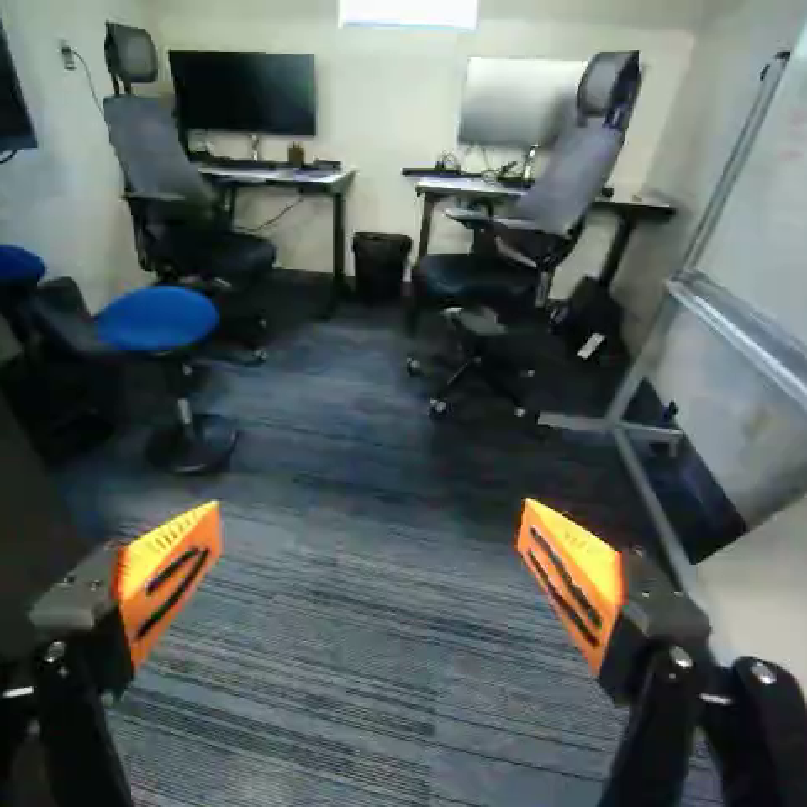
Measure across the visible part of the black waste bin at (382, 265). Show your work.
True span ~ 41.8 cm
Edges: (382, 234), (382, 301)
Apparent span = 301 - 234 = 67 px
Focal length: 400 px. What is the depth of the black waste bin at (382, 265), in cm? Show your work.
Depth = focal length * true span / apparent span = 400 * 41.8 / 67 = 249.6 cm
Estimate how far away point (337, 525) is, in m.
1.269
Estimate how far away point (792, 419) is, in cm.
108.8
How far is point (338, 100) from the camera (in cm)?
228.9
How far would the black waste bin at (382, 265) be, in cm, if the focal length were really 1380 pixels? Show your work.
Depth = focal length * true span / apparent span = 1380 * 41.8 / 67 = 861.0 cm
